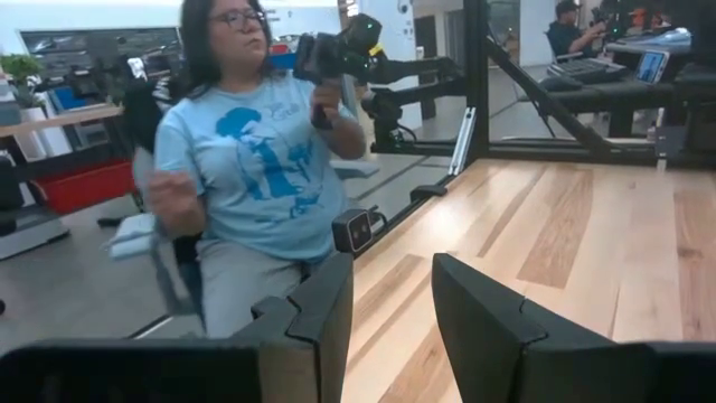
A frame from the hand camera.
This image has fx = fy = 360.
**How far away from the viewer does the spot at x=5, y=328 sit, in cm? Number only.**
182.6

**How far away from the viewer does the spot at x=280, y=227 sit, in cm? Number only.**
71.6

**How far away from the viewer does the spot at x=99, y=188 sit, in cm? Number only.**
234.6

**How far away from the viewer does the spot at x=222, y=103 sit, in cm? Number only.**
70.3

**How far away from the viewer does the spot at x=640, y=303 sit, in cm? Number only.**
32.2

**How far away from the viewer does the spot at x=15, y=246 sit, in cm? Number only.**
264.6

